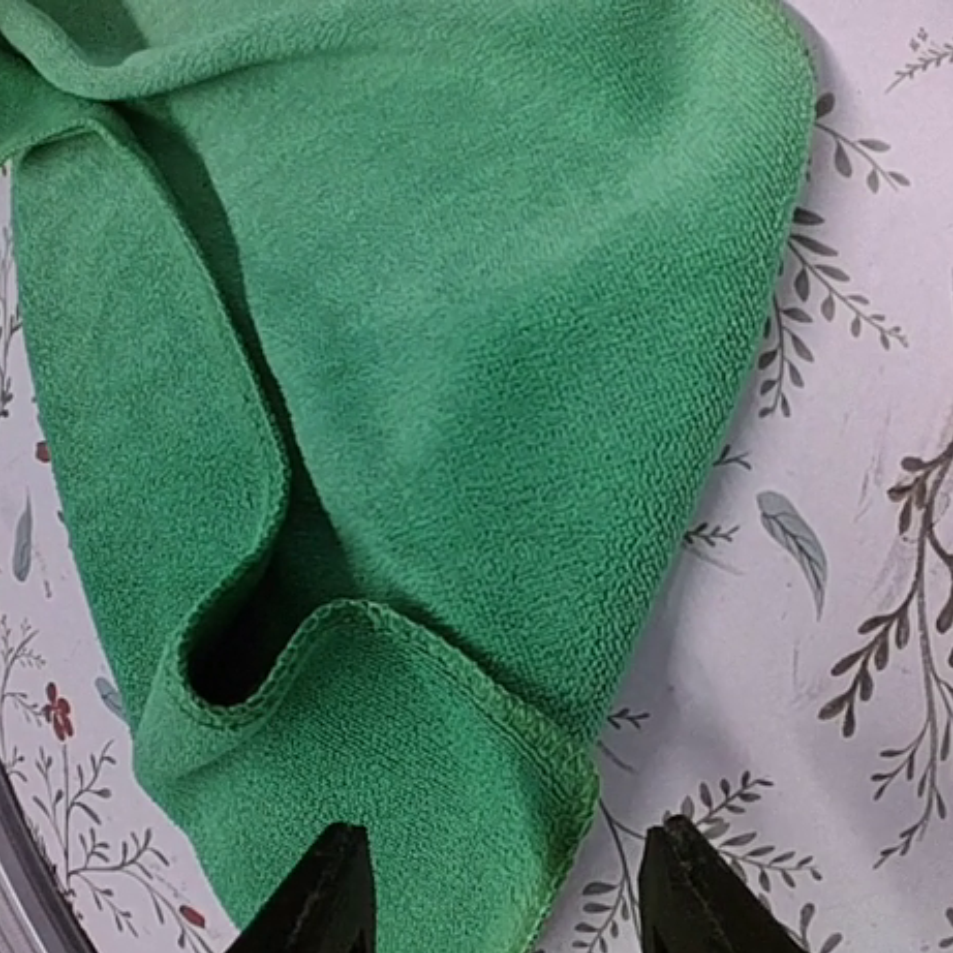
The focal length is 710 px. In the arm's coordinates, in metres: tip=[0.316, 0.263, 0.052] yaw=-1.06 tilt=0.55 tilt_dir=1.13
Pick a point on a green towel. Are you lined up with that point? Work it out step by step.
Green towel: at (395, 280)
Where the gripper would land: (561, 776)
Offset right in the picture ≈ -0.034 m
Offset up in the picture ≈ 0.096 m
Picture right, in the arm's axes = (cos(yaw), sin(yaw)) = (cos(-1.06), sin(-1.06)) = (0.489, -0.872)
Picture up, in the arm's axes = (-sin(yaw), cos(yaw)) = (0.872, 0.489)
Move = offset right × picture right + offset up × picture up = -0.034 × (0.489, -0.872) + 0.096 × (0.872, 0.489) = (0.067, 0.077) m
Goal = tip + move = (0.316, 0.263) + (0.067, 0.077) = (0.383, 0.340) m
Distance to move = √(0.067² + 0.077²) = 0.102 m
Lined up (within 0.02 m)? 0.102 ≥ 0.02, so no
